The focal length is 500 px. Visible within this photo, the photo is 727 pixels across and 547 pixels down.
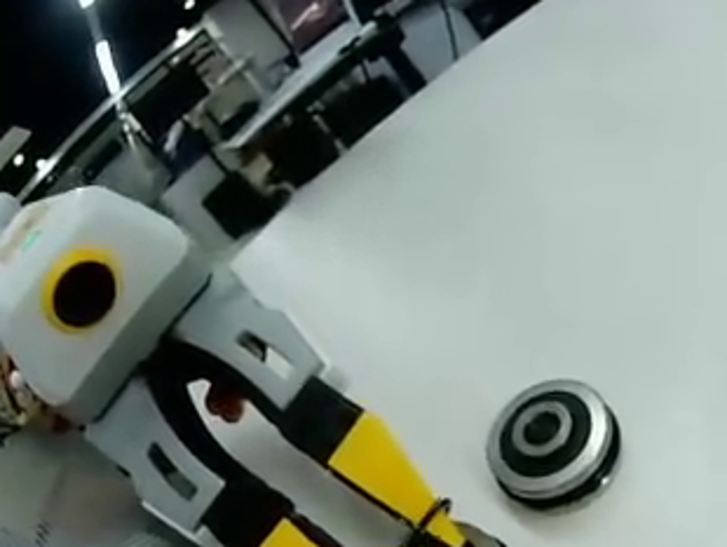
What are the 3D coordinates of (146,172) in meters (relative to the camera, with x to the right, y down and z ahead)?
(-2.211, -1.039, 4.646)

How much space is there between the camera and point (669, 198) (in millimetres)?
205

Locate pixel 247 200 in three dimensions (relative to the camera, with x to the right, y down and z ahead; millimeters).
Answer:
(-908, -569, 3780)

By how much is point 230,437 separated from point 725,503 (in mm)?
273

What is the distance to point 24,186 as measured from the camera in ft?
15.125

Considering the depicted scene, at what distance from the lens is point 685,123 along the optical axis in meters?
0.239

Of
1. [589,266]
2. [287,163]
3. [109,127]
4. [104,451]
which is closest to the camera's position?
[104,451]

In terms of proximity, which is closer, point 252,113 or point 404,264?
point 404,264

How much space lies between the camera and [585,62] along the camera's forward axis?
0.400m

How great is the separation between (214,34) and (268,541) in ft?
18.227

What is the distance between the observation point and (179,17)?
452.4cm

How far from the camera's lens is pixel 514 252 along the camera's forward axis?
9.97 inches

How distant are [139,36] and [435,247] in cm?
523.3

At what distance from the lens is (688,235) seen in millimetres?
182

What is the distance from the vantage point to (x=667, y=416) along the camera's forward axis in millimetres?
134

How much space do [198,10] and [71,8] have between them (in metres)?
1.774

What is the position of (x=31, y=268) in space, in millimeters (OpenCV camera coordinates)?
(-102, -3, 128)

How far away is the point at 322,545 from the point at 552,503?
0.230 ft

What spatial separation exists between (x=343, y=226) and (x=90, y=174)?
5.383 meters

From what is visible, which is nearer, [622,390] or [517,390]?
[622,390]

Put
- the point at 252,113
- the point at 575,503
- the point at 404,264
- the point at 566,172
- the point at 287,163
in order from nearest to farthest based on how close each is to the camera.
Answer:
the point at 575,503
the point at 566,172
the point at 404,264
the point at 252,113
the point at 287,163

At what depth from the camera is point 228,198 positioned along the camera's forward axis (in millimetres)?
3755

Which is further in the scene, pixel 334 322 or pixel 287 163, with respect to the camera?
pixel 287 163
